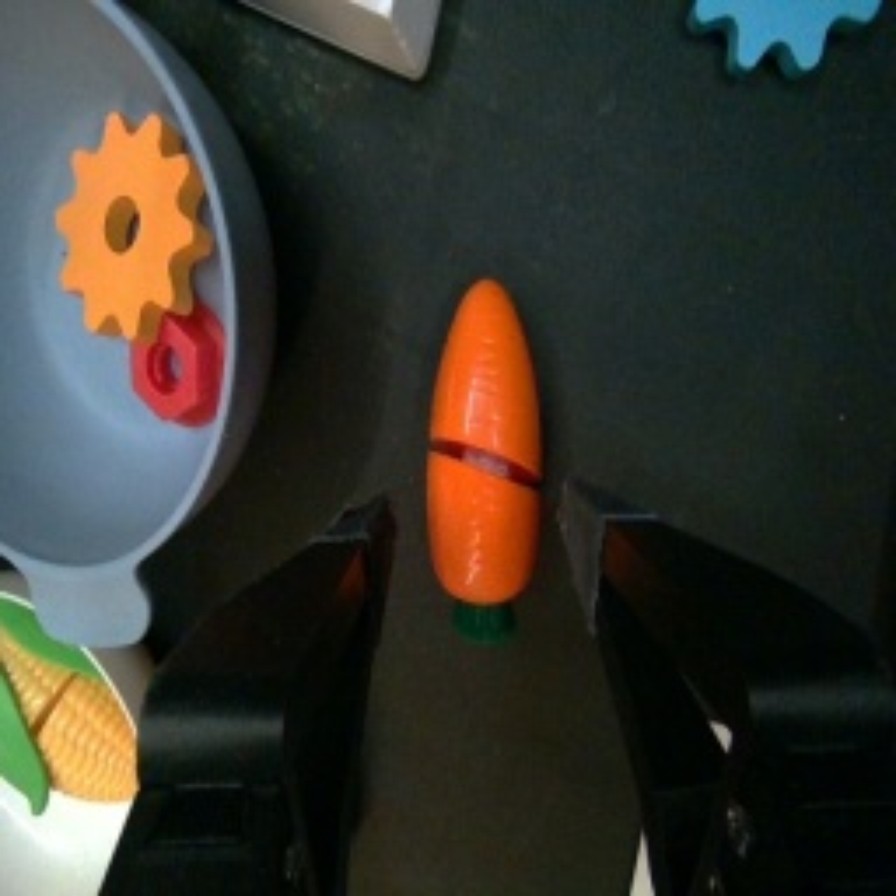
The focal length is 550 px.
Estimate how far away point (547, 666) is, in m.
0.189
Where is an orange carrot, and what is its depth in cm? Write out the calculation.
Position in the image: (488, 435)
Opposite edges: (428, 456), (540, 456)
Span in pixels = 540 - 428 = 112 px
Real span ≈ 3.3 cm
Distance from the camera = focal length × real span / span in pixels = 550 × 3.3 / 112 = 16.2 cm
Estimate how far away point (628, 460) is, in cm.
17.3
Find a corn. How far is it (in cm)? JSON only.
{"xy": [40, 694], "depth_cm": 19.1}
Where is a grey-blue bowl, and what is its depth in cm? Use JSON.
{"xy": [71, 386], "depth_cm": 19.5}
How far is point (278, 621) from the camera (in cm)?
8.6
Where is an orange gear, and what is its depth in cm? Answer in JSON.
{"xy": [134, 218], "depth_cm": 17.5}
